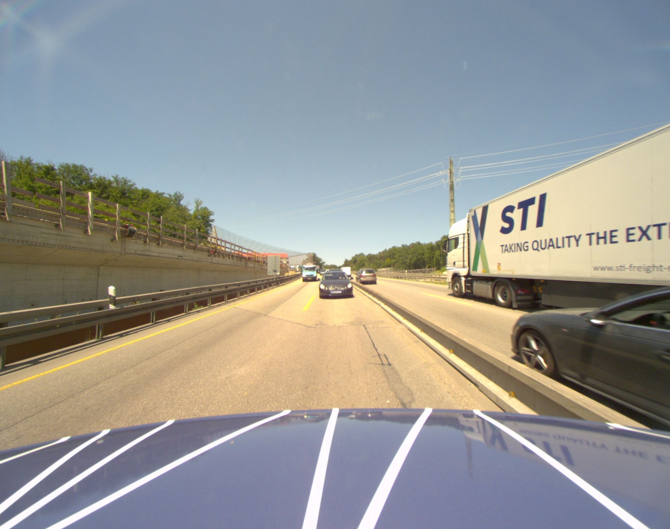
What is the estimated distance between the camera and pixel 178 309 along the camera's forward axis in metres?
9.59

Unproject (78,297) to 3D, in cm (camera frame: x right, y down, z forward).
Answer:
(-1078, 140, 1155)

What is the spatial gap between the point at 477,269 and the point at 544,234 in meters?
3.89

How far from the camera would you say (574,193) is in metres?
6.68

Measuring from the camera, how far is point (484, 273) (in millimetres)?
11021

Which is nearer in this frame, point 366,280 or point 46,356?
point 46,356

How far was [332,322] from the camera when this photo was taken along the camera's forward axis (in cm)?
872

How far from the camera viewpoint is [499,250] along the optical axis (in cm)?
981

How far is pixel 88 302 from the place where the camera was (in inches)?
475

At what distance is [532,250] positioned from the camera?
812 cm

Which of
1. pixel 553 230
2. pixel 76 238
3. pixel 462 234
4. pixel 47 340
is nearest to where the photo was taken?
pixel 47 340

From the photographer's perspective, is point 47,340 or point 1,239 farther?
point 1,239

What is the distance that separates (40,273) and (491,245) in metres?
16.7

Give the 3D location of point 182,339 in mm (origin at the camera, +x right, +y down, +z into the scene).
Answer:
(-3927, 1928, 7016)

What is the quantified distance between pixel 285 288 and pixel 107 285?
544 inches

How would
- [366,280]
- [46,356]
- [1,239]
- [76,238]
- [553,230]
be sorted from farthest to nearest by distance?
[366,280], [76,238], [1,239], [553,230], [46,356]

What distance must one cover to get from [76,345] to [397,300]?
12.3m

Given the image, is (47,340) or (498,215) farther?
(498,215)

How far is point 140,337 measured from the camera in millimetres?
7414

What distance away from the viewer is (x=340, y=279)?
53.8 ft

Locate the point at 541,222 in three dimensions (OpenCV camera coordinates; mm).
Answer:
(5854, -1178, 7802)

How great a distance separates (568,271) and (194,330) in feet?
33.7

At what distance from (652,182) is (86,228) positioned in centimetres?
1654
